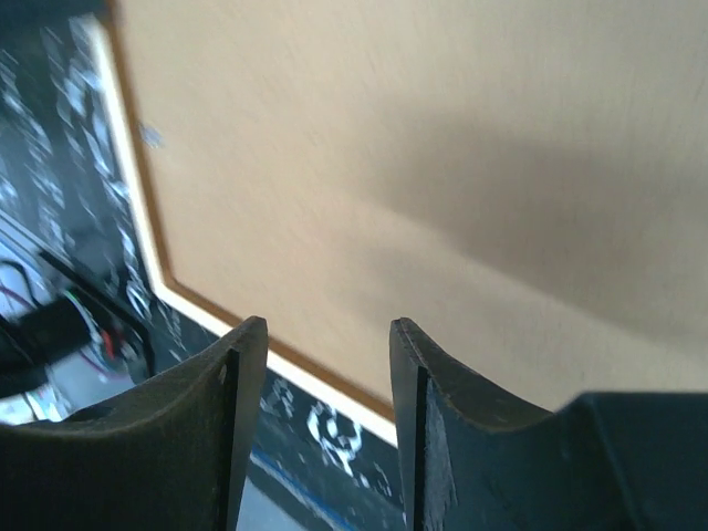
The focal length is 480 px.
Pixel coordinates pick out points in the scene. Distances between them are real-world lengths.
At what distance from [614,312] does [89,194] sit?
0.37 metres

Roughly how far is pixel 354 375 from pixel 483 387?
0.17 m

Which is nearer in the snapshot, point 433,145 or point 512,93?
point 512,93

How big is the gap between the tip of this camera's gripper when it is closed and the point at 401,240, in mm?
58

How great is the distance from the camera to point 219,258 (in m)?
0.28

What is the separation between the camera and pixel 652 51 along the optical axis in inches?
4.64

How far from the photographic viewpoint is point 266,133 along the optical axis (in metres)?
0.21

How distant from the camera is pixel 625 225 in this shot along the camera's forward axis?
5.44 inches

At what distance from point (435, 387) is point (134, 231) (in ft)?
1.06

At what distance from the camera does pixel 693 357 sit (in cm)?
14.3

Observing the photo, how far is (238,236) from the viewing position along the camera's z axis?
25.6 centimetres

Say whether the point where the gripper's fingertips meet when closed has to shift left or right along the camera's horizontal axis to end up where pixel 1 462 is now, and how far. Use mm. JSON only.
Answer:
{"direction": "left", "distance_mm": 20}

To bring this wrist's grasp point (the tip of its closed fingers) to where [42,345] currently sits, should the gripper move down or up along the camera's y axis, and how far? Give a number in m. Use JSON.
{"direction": "down", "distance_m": 0.055}

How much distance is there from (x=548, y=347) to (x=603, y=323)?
0.02 metres

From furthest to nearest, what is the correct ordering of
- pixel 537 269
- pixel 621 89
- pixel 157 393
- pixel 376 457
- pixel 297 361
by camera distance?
pixel 376 457
pixel 297 361
pixel 537 269
pixel 621 89
pixel 157 393

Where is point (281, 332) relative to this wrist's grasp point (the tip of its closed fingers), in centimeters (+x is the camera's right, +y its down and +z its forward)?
(-3.2, 1.9, 12.3)

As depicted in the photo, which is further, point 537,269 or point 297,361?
point 297,361

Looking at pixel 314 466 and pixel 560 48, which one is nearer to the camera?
pixel 560 48

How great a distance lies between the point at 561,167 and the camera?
0.464ft

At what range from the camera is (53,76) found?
32.5cm

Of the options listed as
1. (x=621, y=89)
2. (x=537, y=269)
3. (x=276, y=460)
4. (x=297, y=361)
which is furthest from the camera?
(x=276, y=460)

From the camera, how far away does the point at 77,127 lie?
33.6cm

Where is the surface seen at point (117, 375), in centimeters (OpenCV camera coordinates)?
(-27.1, 12.6, 54.4)

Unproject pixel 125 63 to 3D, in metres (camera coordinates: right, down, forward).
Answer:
(-0.120, -0.106, 0.249)

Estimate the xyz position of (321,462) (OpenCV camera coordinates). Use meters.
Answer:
(-0.023, 0.141, 0.340)

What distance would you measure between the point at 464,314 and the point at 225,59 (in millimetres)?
146

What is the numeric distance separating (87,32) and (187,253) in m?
0.14
